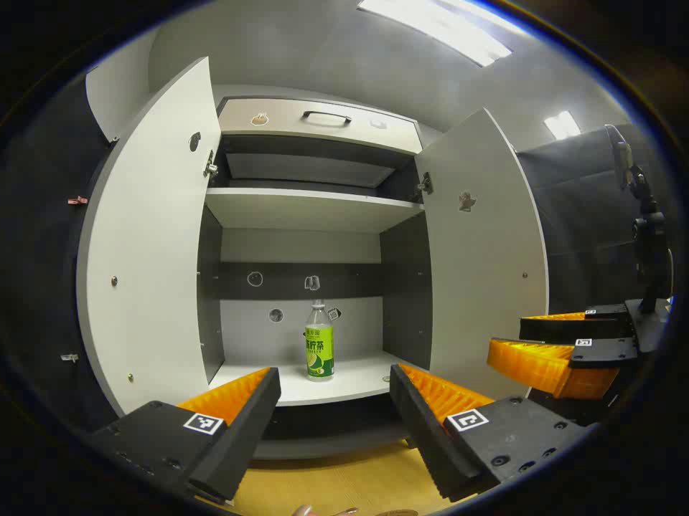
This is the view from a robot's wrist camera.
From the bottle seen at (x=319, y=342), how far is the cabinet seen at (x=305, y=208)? Approximately 34.1 centimeters
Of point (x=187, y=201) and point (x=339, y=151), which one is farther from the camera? Point (x=339, y=151)
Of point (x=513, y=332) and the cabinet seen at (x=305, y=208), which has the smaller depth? Point (x=513, y=332)
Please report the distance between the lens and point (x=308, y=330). Approximately 47.1 centimeters
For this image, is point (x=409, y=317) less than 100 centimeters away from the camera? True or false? True
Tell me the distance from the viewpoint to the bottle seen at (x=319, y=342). Approximately 45.9 centimeters
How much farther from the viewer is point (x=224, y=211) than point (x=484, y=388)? Approximately 18.6 centimeters
